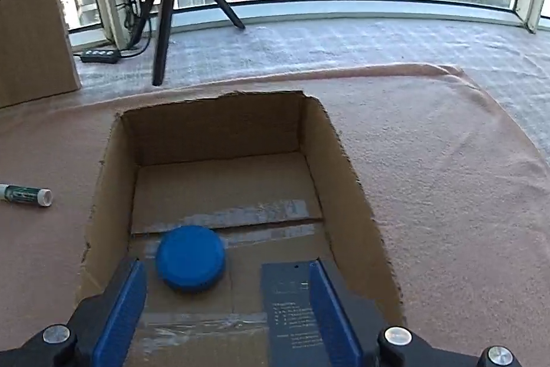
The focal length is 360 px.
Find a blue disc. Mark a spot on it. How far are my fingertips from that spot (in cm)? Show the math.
Where the fingertips would meet: pixel (228, 269), depth ≈ 12.9 cm
Blue disc: pixel (190, 256), depth ≈ 24.8 cm
Ahead = object depth − fingertip depth = 24.8 − 12.9 = 11.9 cm
Right of the fingertips ≈ -2.5 cm
Down from the fingertips ≈ 2.4 cm
Straight-line distance = √(ahead² + right² + down²) = √(11.9² + (-2.5)² + 2.4²) = 12.4 cm
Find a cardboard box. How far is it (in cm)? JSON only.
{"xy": [348, 167], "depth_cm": 23.5}
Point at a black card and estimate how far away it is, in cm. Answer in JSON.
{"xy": [292, 321], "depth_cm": 21.9}
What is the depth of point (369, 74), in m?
0.431
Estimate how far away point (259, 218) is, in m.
0.284
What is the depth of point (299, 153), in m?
0.329
